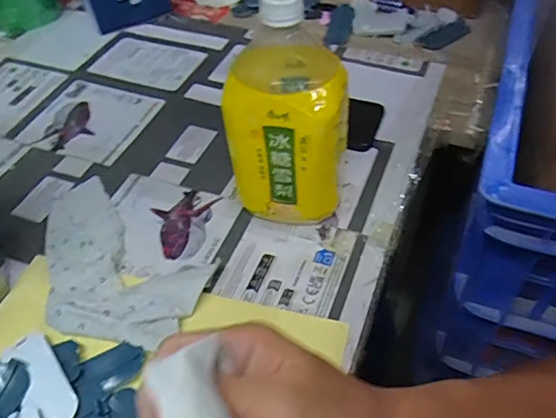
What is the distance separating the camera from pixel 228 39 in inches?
27.62

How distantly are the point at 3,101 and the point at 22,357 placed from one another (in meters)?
0.375

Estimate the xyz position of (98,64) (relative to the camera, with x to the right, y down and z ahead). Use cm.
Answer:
(-23.0, -18.5, 66.5)

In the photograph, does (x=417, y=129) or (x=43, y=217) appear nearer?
(x=43, y=217)

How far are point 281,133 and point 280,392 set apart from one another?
0.215 meters

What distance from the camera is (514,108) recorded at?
0.441 m

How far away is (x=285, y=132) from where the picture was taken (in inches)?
15.57

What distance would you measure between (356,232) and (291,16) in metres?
0.203

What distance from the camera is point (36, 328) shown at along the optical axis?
1.359ft

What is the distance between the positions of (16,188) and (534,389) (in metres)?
0.497

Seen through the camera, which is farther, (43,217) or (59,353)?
(43,217)

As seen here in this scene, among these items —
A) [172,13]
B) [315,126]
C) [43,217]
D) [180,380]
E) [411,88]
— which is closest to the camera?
[180,380]

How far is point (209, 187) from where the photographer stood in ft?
1.707

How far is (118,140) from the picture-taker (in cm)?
57.4

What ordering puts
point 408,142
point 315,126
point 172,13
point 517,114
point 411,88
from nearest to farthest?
1. point 315,126
2. point 517,114
3. point 408,142
4. point 411,88
5. point 172,13

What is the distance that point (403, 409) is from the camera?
26.5cm

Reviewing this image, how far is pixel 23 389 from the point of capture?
0.369 metres

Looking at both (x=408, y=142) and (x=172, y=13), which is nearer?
(x=408, y=142)

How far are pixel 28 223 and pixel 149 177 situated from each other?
12.3 cm

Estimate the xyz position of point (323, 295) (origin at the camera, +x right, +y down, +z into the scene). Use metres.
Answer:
(0.039, 0.072, 0.430)

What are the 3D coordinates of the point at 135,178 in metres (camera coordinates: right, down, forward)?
(-0.146, -0.031, 0.531)

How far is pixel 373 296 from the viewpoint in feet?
1.392

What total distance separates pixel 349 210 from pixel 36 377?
0.980 feet
